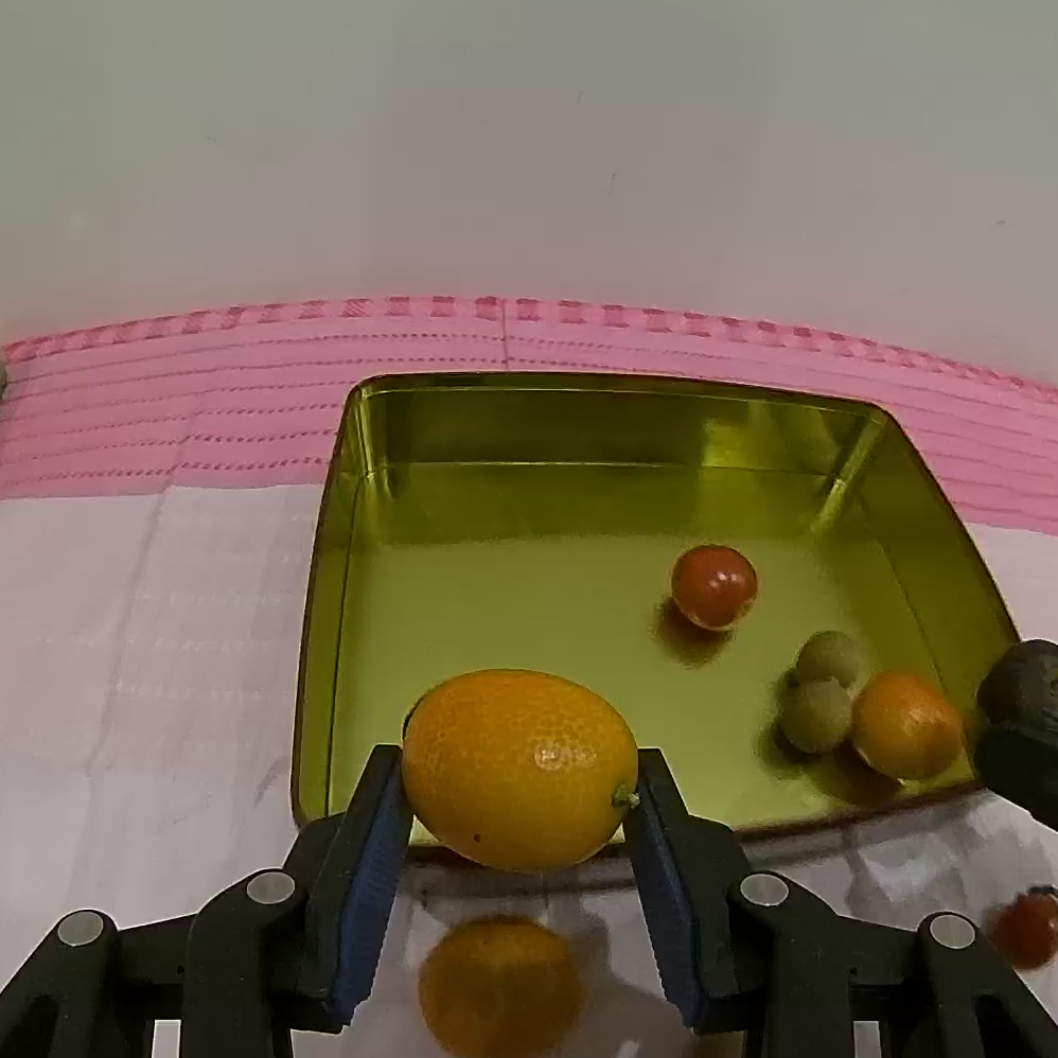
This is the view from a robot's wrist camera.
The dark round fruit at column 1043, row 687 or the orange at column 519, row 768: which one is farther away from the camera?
the dark round fruit

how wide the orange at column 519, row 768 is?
4 cm

